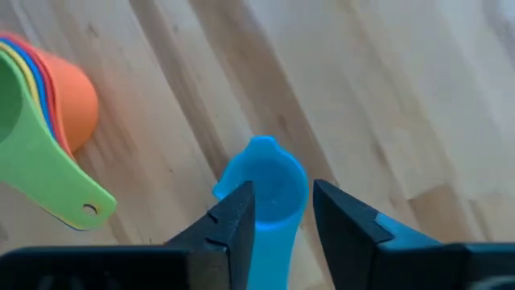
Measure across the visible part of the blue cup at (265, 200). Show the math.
Physical span: about 9.7 cm
Edges: (246, 147), (289, 267)
Span in the image = sqrt((289 - 246)^2 + (267 - 147)^2) = 127 px
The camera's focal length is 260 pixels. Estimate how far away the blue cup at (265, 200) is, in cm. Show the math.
Depth = focal length * physical span / span in the image = 260 * 9.7 / 127 = 19.9 cm
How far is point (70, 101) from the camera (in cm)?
17.4
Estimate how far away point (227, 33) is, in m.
0.21
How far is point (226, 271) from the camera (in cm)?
5.5
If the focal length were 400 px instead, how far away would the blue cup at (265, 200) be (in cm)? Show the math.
Depth = focal length * physical span / span in the image = 400 * 9.7 / 127 = 30.6 cm
